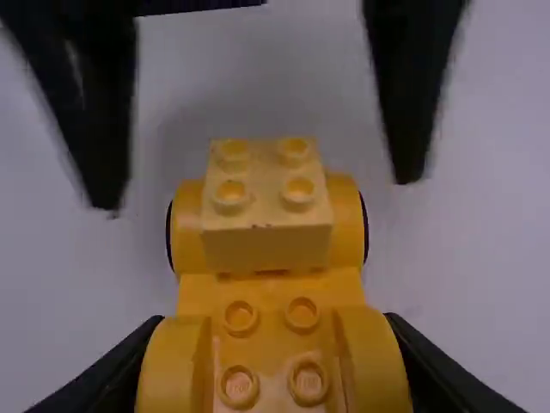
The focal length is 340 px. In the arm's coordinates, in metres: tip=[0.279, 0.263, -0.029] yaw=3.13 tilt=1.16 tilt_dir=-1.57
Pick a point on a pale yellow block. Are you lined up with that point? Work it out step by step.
Pale yellow block: pixel (267, 245)
Where the gripper would land, going straight down: (278, 334)
Error right in the image ≈ -0.002 m
Error up in the image ≈ 0.014 m
Image right, in the arm's axes = (cos(yaw), sin(yaw)) = (cos(3.13), sin(3.13)) = (-1.000, 0.012)
Image up, in the arm's axes = (-sin(yaw), cos(yaw)) = (-0.012, -1.000)
Move = error right × image right + error up × image up = -0.002 × (-1.000, 0.012) + 0.014 × (-0.012, -1.000) = (0.002, -0.014) m
Goal = tip + move = (0.279, 0.263) + (0.002, -0.014) = (0.281, 0.249) m
Distance to move = √(0.002² + (-0.014)²) = 0.014 m
Lined up (within 0.02 m)? 0.014 < 0.02, so yes
